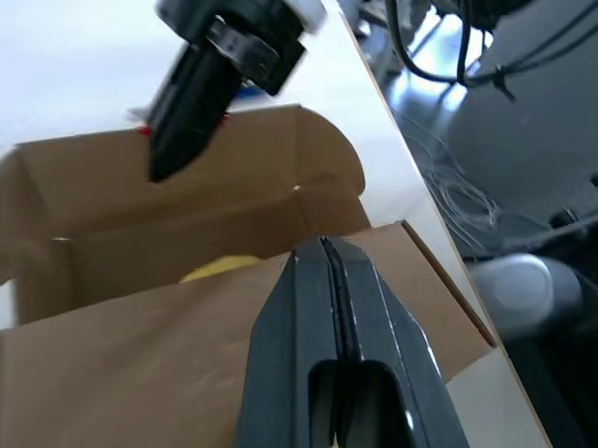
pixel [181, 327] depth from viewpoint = 11.9 cm
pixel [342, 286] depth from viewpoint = 6.9 cm
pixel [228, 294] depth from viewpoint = 12.6 cm
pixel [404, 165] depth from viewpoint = 34.6 cm
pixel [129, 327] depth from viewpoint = 11.7 cm
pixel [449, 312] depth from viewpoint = 14.2 cm
